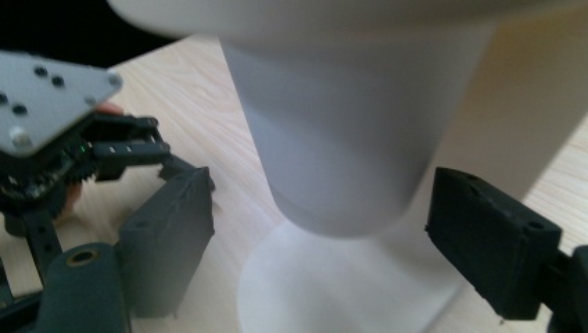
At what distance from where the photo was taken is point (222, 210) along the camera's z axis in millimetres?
233

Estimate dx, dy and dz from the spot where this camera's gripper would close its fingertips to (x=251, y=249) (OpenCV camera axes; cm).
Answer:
(-3.7, 5.0, 9.4)

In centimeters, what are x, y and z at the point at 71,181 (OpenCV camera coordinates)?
(-13.3, 0.9, 17.9)

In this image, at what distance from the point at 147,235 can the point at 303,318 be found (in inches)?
4.98

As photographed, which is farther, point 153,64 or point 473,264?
point 153,64

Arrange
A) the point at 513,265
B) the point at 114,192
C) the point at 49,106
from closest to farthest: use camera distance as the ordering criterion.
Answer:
the point at 513,265 < the point at 49,106 < the point at 114,192

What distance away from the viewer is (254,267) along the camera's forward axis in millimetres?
185

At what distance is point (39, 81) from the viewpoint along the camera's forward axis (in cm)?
13.7

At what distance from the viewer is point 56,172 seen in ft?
0.53

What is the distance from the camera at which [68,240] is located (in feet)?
0.73

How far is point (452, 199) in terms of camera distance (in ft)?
0.27

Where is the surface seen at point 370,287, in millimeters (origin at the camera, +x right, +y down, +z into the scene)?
(44, 69, 170)

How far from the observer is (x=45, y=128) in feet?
0.43

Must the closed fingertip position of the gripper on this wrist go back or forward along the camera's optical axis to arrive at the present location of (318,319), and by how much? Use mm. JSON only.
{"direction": "forward", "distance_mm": 49}

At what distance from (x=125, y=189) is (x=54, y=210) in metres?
0.10

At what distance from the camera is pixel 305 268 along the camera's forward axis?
0.596ft

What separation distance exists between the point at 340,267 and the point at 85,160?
16.6 cm

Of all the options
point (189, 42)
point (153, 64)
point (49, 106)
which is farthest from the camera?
point (189, 42)

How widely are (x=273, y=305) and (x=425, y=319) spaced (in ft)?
0.27

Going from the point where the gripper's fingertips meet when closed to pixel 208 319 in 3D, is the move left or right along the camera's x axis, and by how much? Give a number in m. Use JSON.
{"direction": "left", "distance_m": 0.058}

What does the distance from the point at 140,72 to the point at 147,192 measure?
0.771 ft

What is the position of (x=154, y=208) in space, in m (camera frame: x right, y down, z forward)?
(-0.033, 0.010, 0.071)

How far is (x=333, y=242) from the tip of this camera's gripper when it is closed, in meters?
0.09

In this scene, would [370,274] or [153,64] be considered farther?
[153,64]

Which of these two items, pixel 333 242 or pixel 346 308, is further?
pixel 333 242

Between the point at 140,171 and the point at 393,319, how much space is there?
23.4 cm

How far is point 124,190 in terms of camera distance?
0.836ft
